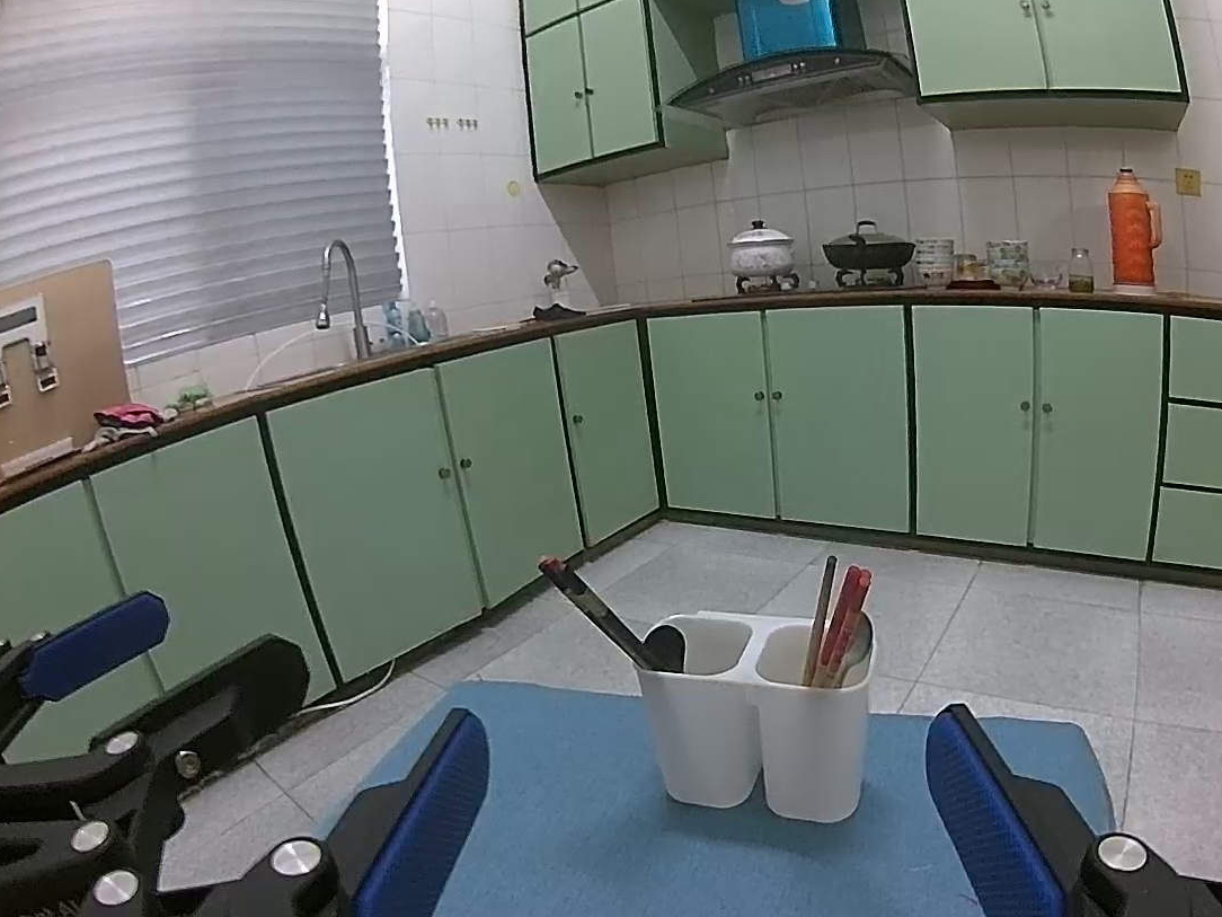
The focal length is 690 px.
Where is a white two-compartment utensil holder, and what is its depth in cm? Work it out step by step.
Position in the image: (728, 721)
Opposite edges: (645, 702), (866, 726)
Apparent size = √((866 - 645)² + (726 - 702)²) = 222 px
Physical size ≈ 14.1 cm
Distance from the camera = focal length × physical size / apparent size = 690 × 14.1 / 222 = 43.8 cm
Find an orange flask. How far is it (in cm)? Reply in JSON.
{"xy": [1135, 217], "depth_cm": 140.6}
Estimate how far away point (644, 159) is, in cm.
233.5
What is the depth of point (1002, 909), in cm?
8.5
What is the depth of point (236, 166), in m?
1.461
